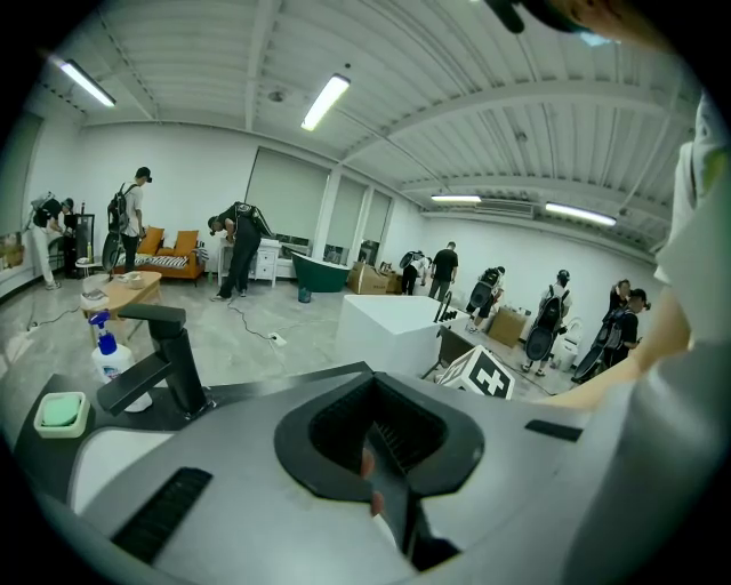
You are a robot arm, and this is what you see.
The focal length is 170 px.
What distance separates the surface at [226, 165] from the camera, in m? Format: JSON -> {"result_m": 2.2}
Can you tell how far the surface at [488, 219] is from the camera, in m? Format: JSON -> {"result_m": 3.4}
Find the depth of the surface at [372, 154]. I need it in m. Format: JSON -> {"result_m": 2.9}
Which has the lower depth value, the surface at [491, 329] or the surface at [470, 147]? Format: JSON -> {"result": "surface at [470, 147]"}
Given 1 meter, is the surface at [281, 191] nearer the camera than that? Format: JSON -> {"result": false}
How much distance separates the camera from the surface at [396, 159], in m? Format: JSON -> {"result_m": 2.9}
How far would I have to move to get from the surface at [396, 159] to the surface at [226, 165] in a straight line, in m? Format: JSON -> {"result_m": 3.2}
